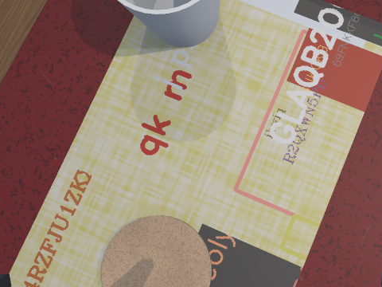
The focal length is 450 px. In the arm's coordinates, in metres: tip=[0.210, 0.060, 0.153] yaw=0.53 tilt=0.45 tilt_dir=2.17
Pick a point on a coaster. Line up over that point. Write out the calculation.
Coaster: at (157, 255)
Where the gripper would land: (238, 236)
Gap right in the image ≈ -0.066 m
Gap up in the image ≈ -0.015 m
Image right, in the arm's axes = (cos(yaw), sin(yaw)) = (cos(0.53), sin(0.53)) = (0.863, 0.506)
Image up, in the arm's axes = (-sin(yaw), cos(yaw)) = (-0.506, 0.863)
Move = gap right * image right + gap up * image up = -0.066 * (0.863, 0.506) + (-0.015) * (-0.506, 0.863) = (-0.049, -0.046) m
New position = tip + move = (0.210, 0.060) + (-0.049, -0.046) = (0.161, 0.014) m
Length of the move = sqrt((-0.049)^2 + (-0.046)^2) = 0.067 m
Lined up before moving (within 0.02 m)? 0.067 >= 0.02, so no
